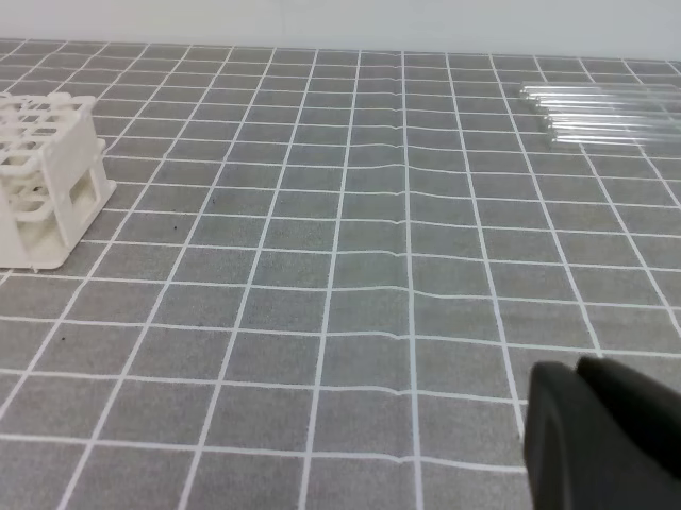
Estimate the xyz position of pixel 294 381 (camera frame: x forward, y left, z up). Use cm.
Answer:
(30.9, 1.7, -5.2)

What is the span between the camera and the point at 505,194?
0.455m

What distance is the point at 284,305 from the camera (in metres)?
0.355

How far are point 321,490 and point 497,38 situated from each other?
579 mm

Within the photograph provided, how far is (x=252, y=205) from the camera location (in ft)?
1.451

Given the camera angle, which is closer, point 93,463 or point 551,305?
point 93,463

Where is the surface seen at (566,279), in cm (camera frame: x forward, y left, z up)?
(37.5, -13.7, -0.4)

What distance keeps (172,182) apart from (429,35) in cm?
37.1

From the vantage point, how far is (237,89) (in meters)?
0.613

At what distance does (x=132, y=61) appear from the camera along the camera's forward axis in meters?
0.680

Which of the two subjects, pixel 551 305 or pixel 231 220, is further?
pixel 231 220

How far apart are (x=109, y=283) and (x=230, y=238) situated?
7.9cm

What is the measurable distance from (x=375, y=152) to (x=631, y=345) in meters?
0.251

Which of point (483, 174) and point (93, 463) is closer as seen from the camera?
point (93, 463)

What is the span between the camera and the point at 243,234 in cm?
41.3

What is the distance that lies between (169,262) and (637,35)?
0.566 meters

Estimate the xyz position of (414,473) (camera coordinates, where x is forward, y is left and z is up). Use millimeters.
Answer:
(268, -35, -83)

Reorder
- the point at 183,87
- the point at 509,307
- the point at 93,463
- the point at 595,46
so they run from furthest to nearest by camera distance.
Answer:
the point at 595,46 > the point at 183,87 > the point at 509,307 > the point at 93,463

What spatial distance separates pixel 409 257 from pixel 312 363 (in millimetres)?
108

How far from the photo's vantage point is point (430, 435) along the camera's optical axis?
0.283 m

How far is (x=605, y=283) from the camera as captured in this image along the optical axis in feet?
1.223

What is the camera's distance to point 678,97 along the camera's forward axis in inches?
23.82

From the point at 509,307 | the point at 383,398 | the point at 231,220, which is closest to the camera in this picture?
the point at 383,398
